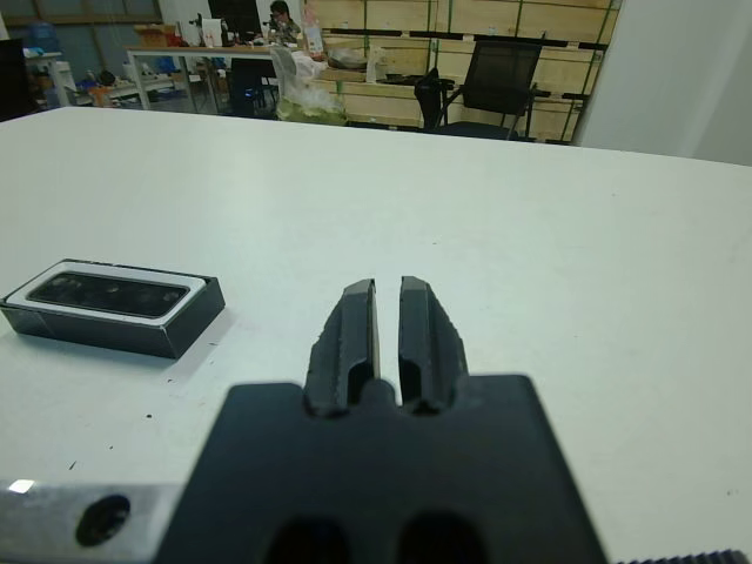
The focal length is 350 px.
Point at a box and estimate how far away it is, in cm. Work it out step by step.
Position in the image: (175, 329)
Endpoints: (12, 292), (212, 321)
Apparent span = sqrt((212 - 12)^2 + (321 - 292)^2) = 202 px
Actual span: about 11.0 cm
Distance from the camera = focal length * actual span / apparent span = 350 * 11.0 / 202 = 19.1 cm
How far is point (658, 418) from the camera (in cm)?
16.7
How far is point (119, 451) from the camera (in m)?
0.143
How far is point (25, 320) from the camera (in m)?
0.186
